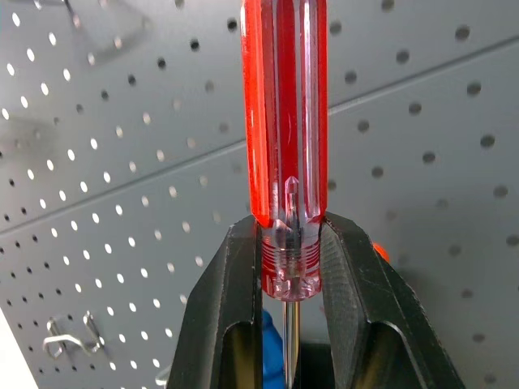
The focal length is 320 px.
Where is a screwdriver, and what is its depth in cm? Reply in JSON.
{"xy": [284, 32], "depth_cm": 7.8}
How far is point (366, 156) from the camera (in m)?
0.18
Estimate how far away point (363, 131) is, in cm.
17.5
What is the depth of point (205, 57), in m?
0.19
